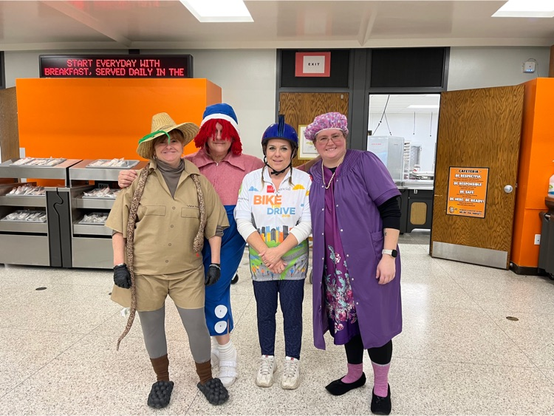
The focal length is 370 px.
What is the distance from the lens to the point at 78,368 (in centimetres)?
219

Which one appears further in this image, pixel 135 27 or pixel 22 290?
pixel 135 27

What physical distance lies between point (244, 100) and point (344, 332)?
4.29 metres

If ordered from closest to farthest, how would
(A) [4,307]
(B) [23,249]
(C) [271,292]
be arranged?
1. (C) [271,292]
2. (A) [4,307]
3. (B) [23,249]

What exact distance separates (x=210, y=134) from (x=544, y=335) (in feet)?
8.94

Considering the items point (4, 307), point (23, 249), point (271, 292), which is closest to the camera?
point (271, 292)

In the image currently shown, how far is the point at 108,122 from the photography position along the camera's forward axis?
4.85 meters

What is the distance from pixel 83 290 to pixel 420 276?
3.48m

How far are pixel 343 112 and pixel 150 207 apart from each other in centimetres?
419

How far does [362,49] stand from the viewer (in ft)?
16.9

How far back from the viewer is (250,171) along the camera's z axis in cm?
202

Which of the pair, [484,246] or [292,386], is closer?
[292,386]

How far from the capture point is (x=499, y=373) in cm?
218

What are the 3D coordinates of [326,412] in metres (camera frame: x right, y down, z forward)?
(0.24, 1.00, 1.83)

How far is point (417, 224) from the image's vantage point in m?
6.44

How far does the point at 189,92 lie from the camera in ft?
15.3

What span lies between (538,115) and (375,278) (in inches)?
143

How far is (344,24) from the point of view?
4.41 meters

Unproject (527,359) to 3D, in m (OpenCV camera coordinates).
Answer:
(1.57, 0.95, 2.34)

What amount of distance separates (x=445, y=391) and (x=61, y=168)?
407cm

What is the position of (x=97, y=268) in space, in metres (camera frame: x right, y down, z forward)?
(-2.02, 0.68, 4.19)

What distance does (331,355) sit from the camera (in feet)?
7.88

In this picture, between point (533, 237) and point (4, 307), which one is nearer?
point (4, 307)
